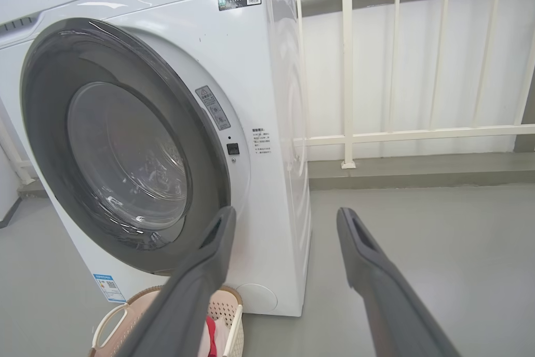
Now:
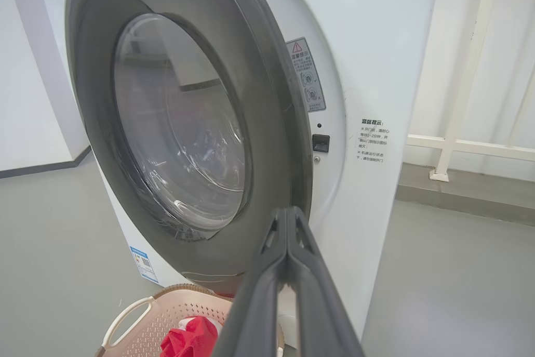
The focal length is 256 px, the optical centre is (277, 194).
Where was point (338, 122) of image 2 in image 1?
[240, 133]
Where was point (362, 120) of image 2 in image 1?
[252, 130]
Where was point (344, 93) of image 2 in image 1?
[238, 115]
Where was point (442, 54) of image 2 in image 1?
[328, 71]
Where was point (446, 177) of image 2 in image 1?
[354, 165]
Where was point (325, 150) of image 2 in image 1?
[237, 153]
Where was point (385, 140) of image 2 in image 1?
[268, 139]
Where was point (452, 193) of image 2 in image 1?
[360, 175]
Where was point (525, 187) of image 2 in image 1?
[411, 160]
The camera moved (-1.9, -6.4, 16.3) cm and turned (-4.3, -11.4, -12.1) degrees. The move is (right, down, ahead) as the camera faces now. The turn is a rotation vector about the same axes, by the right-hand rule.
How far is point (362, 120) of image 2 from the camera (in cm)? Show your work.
Same point in image 1: (252, 130)
Lens distortion: small
With the camera's turn undone = (252, 130) rotated by (4.3, 11.4, 12.1) degrees = (319, 110)
Parallax in x = 319 - 362 = -43 px
Pixels from centre = 319 - 277 = 42 px
Depth = (focal length * move right - pixels from centre * move ahead) / parallax = (256 * (-1.9) - 42 * 16.3) / (-43) = (-486.4 - 684.6) / (-43) = -1171 / (-43) = 27.2 cm
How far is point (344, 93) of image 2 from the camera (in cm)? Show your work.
Same point in image 1: (238, 115)
Lens distortion: small
With the camera's turn undone = (238, 115) rotated by (4.3, 11.4, 12.1) degrees = (308, 93)
Parallax in x = 308 - 344 = -36 px
Pixels from centre = 308 - 277 = 31 px
Depth = (focal length * move right - pixels from centre * move ahead) / parallax = (256 * (-1.9) - 31 * 16.3) / (-36) = (-486.4 - 505.3) / (-36) = -991.7 / (-36) = 27.5 cm
